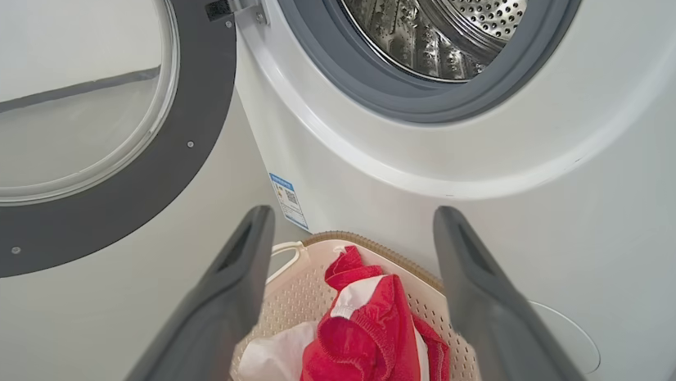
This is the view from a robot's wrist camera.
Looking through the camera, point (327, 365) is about 0.436m away.
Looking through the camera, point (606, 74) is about 0.275m away.
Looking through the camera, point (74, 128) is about 0.450m away.
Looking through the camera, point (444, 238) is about 0.095m away.
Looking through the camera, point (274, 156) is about 0.674m away.
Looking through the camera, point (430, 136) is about 0.427m away.
